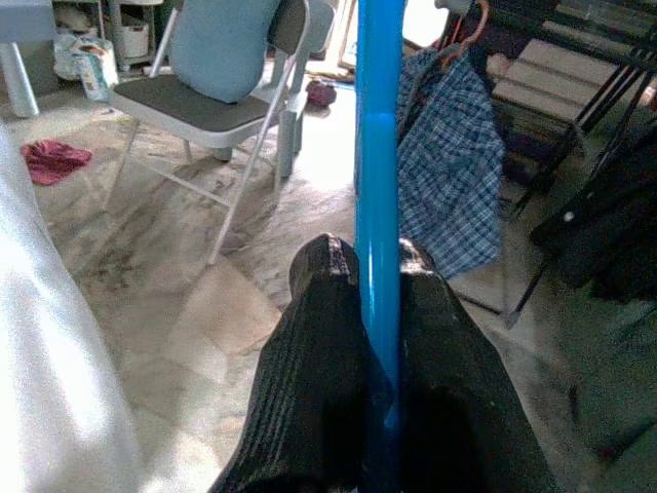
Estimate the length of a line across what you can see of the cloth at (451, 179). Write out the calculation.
Physical size ≈ 34.8 cm
Edge pixels: (447, 73), (455, 274)
Size in pixels = √((455 − 447)² + (274 − 73)²) = 201 px
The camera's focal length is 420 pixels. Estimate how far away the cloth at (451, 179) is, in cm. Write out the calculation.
Depth = focal length × physical size ÷ size in pixels = 420 × 34.8 ÷ 201 = 72.7 cm
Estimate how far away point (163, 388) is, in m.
0.889
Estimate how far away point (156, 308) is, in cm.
102.5
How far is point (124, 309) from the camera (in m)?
1.000
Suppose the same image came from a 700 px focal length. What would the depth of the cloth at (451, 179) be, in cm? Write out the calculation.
Depth = focal length × physical size ÷ size in pixels = 700 × 34.8 ÷ 201 = 121.2 cm
